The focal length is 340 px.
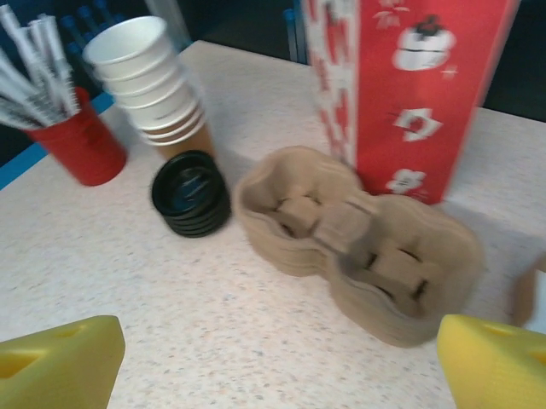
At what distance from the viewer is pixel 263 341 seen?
337 millimetres

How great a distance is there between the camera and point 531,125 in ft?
1.45

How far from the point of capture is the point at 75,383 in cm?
7.3

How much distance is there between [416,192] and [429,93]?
0.412 ft

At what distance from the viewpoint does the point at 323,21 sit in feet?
1.04

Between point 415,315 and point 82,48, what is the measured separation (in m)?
0.73

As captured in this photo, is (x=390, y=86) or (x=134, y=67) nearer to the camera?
(x=390, y=86)

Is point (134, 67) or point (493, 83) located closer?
point (134, 67)

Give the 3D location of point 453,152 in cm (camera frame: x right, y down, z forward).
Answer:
(17.8, -5.5, 32.9)

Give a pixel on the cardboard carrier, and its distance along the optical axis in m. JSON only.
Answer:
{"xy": [358, 243], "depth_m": 0.281}

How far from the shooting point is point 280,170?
1.121 feet

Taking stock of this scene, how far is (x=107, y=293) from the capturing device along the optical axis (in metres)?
0.40

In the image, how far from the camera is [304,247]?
27.7 cm

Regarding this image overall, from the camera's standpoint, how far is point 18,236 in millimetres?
482

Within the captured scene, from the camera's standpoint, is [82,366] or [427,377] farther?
[427,377]

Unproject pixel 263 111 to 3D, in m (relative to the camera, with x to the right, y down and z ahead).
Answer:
(-0.018, -0.161, 0.556)

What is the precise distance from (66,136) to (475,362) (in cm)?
50.6

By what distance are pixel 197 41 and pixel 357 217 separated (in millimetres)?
648
